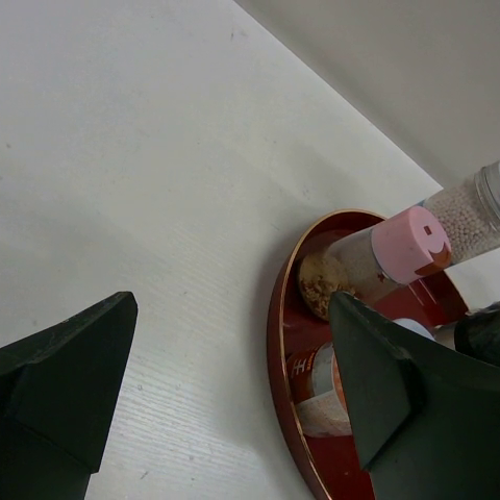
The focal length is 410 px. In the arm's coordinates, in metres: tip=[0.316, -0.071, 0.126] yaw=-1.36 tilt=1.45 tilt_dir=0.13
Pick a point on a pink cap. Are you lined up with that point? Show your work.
Pink cap: pixel (411, 249)
Spot straight below the gripper: (112, 370)
Offset right in the picture ≈ 0.144 m
Offset up in the picture ≈ 0.077 m
Picture right, in the arm's axes = (cos(yaw), sin(yaw)) = (cos(-1.36), sin(-1.36)) = (0.209, -0.978)
Picture up, in the arm's axes = (-sin(yaw), cos(yaw)) = (0.978, 0.209)
Move = offset right × picture right + offset up × picture up = 0.144 × (0.209, -0.978) + 0.077 × (0.978, 0.209) = (0.105, -0.125) m
Target = tip + move = (0.316, -0.071) + (0.105, -0.125) = (0.421, -0.196) m
Length of the move = √(0.105² + (-0.125)²) = 0.163 m
Lined up (within 0.02 m)? 0.163 ≥ 0.02, so no
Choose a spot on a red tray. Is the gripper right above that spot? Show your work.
Red tray: pixel (326, 460)
Spot straight below the gripper: (112, 370)
Offset right in the picture ≈ 0.160 m
Offset up in the picture ≈ -0.039 m
Picture right, in the arm's axes = (cos(yaw), sin(yaw)) = (cos(-1.36), sin(-1.36)) = (0.209, -0.978)
Picture up, in the arm's axes = (-sin(yaw), cos(yaw)) = (0.978, 0.209)
Move = offset right × picture right + offset up × picture up = 0.160 × (0.209, -0.978) + (-0.039) × (0.978, 0.209) = (-0.005, -0.165) m
Target = tip + move = (0.316, -0.071) + (-0.005, -0.165) = (0.311, -0.236) m
Length of the move = √((-0.005)² + (-0.165)²) = 0.165 m
Lined up (within 0.02 m)? 0.165 ≥ 0.02, so no
